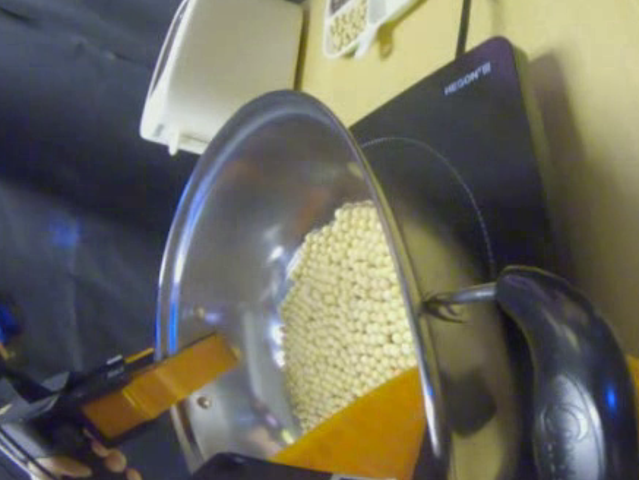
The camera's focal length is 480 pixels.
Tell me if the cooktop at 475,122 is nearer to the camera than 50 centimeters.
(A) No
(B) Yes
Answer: (B)
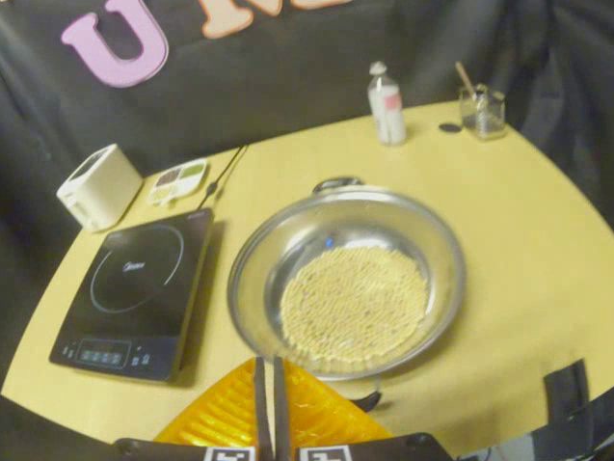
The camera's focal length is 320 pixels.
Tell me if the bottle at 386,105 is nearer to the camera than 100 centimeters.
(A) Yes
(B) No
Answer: (A)
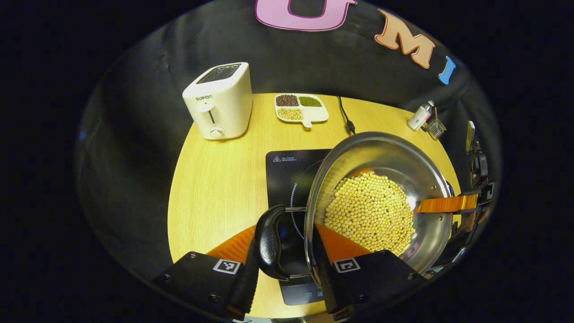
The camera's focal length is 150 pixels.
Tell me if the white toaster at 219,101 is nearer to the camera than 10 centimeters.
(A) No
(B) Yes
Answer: (A)
